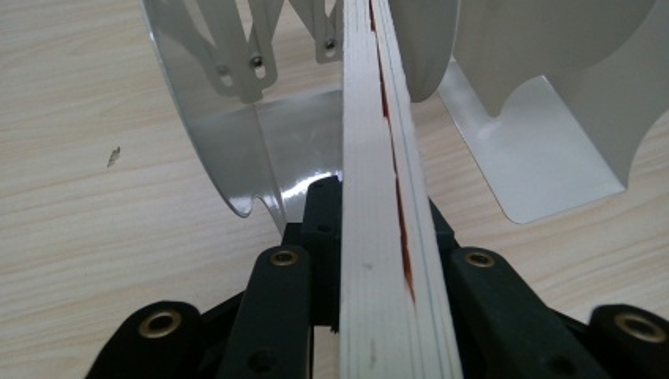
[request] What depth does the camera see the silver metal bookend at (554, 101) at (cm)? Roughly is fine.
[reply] 25
